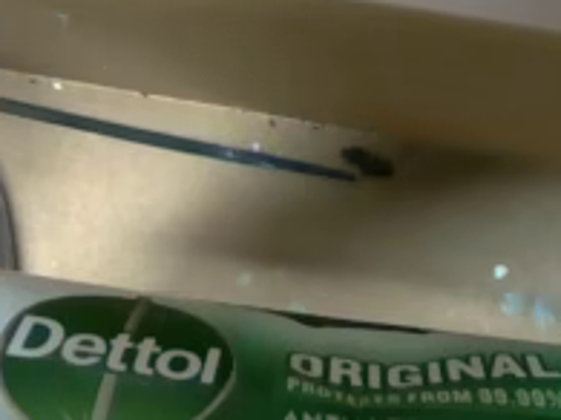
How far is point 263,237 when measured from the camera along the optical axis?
0.561 feet

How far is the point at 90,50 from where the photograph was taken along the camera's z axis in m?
0.13

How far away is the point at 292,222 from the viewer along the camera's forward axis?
0.17 metres

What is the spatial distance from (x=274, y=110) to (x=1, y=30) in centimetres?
5.0

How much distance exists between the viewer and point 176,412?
0.06 m

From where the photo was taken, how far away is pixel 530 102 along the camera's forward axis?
0.351 ft

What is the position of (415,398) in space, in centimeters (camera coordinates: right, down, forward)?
(1.0, 1.3, 6.4)

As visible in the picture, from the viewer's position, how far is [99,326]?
69mm

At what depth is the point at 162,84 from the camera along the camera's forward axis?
0.16 m

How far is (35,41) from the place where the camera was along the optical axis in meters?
0.13

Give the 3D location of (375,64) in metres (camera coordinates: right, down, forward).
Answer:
(0.010, -0.016, 0.101)

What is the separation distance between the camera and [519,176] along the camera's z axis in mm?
165

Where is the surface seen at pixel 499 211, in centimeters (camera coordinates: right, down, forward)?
(3.9, 0.0, 16.5)
